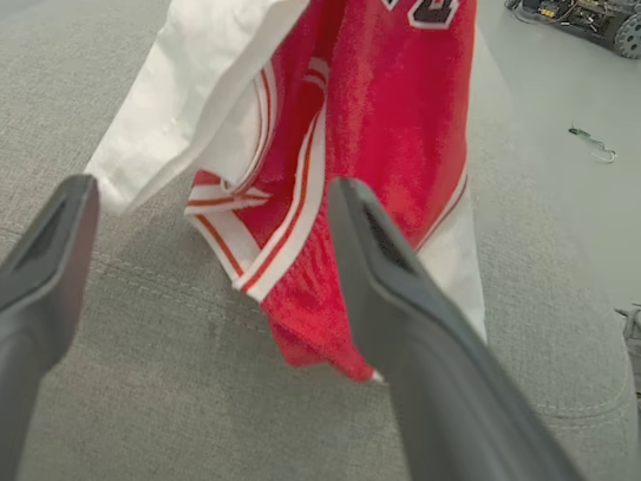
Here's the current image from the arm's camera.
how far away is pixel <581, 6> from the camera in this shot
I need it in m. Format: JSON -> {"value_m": 2.60}
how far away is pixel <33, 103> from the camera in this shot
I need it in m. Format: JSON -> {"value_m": 0.34}
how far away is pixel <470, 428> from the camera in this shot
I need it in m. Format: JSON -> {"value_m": 0.07}
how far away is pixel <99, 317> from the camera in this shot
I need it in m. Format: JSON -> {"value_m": 0.29}
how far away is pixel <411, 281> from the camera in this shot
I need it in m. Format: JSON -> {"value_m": 0.09}
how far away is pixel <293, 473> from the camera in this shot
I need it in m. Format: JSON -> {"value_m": 0.31}
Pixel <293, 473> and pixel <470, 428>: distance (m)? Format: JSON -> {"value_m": 0.26}
